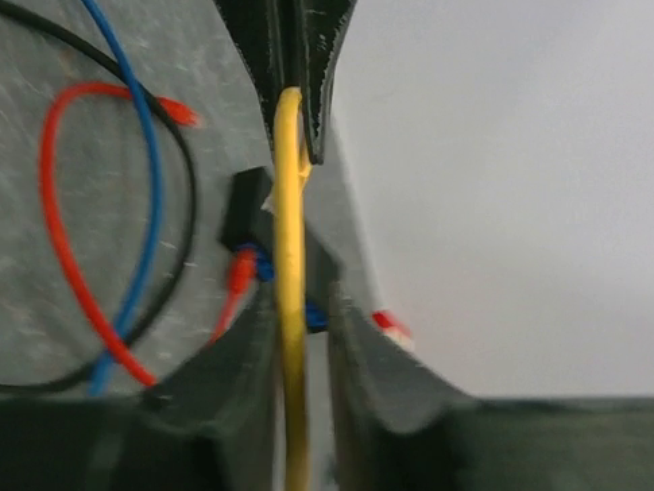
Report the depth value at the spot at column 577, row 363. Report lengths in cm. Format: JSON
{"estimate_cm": 61.8}
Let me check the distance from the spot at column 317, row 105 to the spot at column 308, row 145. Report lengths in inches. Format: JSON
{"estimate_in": 0.6}
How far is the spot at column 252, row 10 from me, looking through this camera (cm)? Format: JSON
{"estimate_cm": 16.7}
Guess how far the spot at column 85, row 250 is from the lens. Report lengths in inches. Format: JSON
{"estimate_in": 11.7}
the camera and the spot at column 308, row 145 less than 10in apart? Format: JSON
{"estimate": true}
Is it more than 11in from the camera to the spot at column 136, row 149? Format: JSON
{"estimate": true}
